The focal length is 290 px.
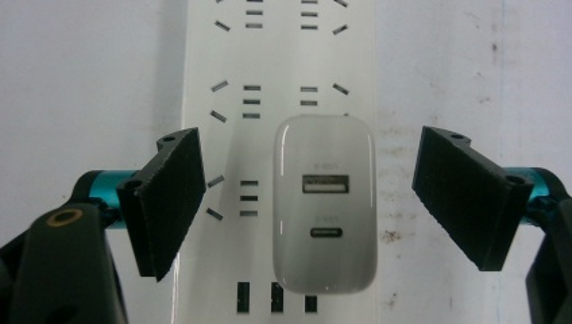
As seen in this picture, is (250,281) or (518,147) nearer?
(250,281)

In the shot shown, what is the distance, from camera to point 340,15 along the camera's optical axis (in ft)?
0.44

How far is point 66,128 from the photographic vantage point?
155 mm

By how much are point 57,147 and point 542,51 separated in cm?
27.6

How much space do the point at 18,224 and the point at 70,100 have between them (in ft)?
0.23

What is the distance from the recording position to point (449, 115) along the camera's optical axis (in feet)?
0.54

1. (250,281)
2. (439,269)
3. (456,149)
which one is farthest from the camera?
(439,269)

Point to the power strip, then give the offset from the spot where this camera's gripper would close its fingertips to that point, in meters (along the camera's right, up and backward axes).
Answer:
(270, 54), offset (-0.016, 0.054, -0.019)

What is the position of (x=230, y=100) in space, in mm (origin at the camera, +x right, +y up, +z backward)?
(-25, 27, -129)

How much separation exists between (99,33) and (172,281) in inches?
5.52

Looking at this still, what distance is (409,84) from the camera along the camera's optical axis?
16.4 cm

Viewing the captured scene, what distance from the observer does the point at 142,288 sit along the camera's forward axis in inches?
5.79

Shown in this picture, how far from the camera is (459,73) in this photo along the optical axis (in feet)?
0.54

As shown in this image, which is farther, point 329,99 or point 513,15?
point 513,15

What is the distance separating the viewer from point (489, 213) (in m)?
0.07

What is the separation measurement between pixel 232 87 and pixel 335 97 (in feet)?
0.15

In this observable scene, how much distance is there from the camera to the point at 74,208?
0.07m

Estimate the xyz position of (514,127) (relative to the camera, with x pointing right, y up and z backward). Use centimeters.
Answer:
(12.9, 1.9, -16.4)
